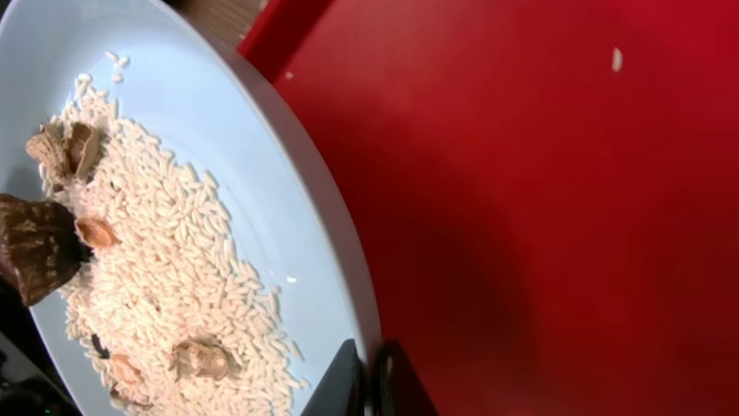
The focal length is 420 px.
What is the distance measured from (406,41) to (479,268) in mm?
99

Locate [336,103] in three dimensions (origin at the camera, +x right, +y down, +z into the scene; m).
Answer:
(-0.014, -0.046, 0.186)

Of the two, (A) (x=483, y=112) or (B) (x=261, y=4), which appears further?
(B) (x=261, y=4)

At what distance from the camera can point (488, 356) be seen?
0.184m

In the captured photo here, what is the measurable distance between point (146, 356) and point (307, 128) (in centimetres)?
11.3

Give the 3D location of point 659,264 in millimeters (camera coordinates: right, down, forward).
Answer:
(109, 21, 154)

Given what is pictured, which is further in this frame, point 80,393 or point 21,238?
point 80,393

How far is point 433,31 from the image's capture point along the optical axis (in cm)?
16.7

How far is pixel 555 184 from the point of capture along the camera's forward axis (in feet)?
0.530

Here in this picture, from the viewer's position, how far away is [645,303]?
0.158 m

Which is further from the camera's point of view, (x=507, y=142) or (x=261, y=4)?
(x=261, y=4)

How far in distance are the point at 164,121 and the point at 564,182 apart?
143mm

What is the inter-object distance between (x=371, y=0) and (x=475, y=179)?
0.085m

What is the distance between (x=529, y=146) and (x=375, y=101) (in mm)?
66

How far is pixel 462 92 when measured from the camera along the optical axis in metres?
0.167

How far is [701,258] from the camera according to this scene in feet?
0.489

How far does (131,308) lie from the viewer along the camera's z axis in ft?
0.501

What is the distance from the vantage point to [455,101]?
0.169 m

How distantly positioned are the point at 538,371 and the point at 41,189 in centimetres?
21.4

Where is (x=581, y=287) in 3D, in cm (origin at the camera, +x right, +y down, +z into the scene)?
(8.5, 3.2, 16.5)

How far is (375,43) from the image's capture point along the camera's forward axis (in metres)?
0.175
